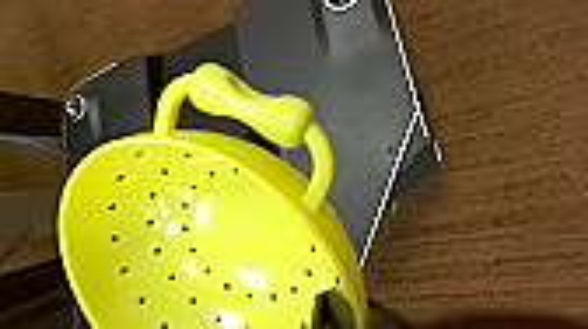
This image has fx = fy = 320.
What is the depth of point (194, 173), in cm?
14.0
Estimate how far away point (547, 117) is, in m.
0.554
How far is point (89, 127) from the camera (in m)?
0.612
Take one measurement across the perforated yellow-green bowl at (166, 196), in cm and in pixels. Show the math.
True size ~ 10.0 cm
Edges: (64, 196), (323, 196)
Size in pixels = 323 - 64 = 259 px
